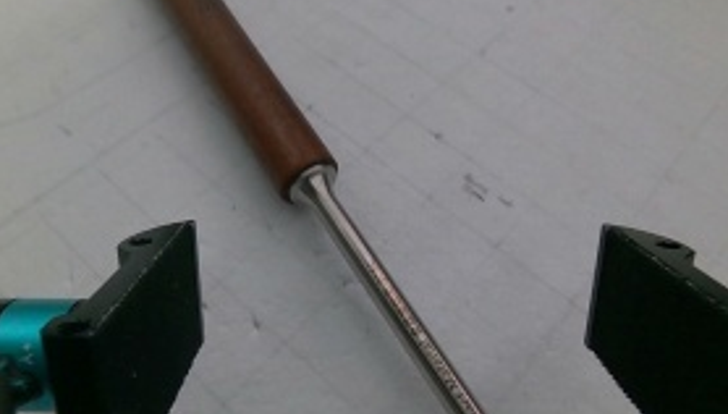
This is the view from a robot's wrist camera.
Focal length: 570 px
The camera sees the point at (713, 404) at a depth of 7.4 cm.
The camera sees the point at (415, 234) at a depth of 15.8 cm.
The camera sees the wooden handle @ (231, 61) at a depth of 16.2 cm.
